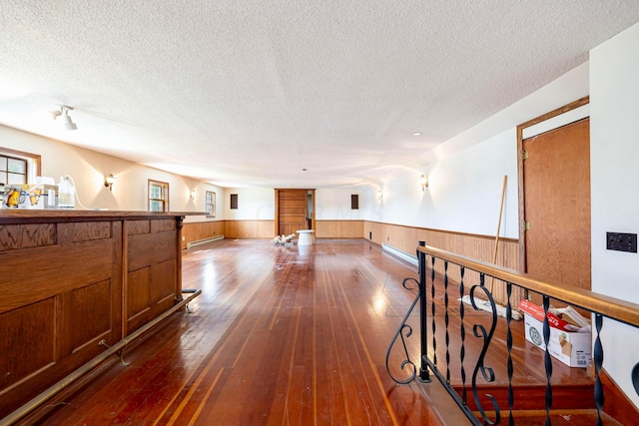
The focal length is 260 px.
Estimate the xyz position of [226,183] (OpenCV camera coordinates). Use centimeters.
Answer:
(-350, -112, 992)

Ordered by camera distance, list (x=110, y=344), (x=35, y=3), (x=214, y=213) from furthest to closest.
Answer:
(x=214, y=213) > (x=110, y=344) > (x=35, y=3)

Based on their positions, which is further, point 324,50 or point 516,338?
point 516,338

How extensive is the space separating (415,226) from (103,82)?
19.1 feet

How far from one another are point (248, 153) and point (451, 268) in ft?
13.9

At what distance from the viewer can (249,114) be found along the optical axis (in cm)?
313

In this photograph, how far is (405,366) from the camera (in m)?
2.08

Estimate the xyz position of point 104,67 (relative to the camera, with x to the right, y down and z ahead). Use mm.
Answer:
(-1753, -1188, 2158)

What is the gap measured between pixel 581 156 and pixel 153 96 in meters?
4.16

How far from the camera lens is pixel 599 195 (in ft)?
5.98

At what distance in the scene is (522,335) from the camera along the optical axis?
2.60 meters

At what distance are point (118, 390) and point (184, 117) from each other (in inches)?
110

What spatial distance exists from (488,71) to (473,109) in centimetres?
84

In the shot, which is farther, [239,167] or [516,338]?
[239,167]

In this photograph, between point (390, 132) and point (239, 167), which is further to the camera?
point (239, 167)

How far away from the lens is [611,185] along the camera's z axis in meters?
1.75

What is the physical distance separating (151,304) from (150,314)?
9 cm

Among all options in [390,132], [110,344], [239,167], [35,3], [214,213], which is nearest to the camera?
[35,3]

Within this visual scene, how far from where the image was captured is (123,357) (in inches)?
87.0

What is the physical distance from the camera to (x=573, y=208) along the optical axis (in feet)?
8.27

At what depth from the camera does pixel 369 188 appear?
35.5 ft

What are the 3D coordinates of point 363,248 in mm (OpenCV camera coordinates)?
(1460, 1181, 8703)

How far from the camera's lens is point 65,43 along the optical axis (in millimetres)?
1854
